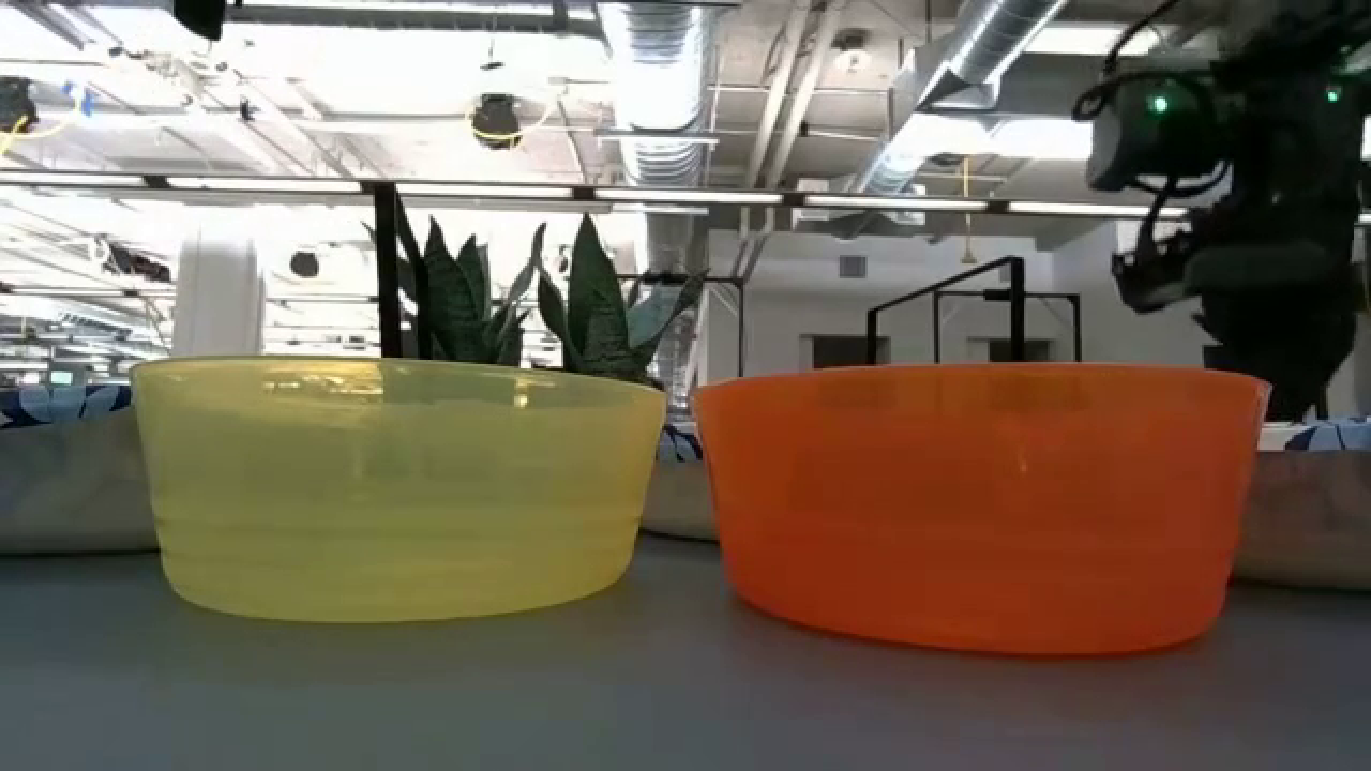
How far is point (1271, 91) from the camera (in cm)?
39.2
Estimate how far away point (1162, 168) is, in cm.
40.8
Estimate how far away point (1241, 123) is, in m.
0.38
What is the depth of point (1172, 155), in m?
0.40
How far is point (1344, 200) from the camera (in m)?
0.37
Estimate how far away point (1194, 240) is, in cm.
41.4
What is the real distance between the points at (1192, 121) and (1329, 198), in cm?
7.9
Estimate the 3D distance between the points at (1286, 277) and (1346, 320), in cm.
18.0
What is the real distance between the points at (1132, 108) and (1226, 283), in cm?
11.9
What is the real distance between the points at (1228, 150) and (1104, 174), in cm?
6.3
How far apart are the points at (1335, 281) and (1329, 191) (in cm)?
9.0
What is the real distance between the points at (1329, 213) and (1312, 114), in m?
0.06
